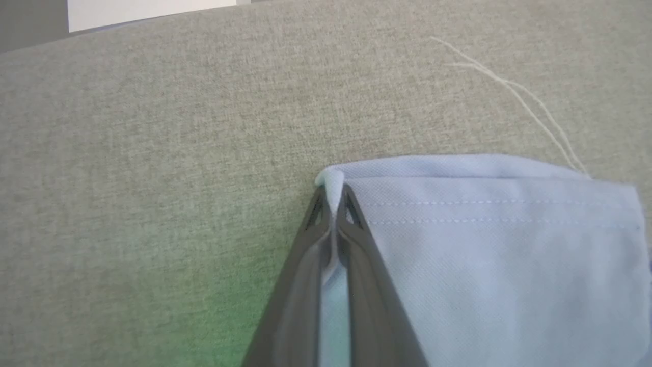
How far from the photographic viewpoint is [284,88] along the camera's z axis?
0.122 metres

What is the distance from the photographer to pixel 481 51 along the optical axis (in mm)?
128
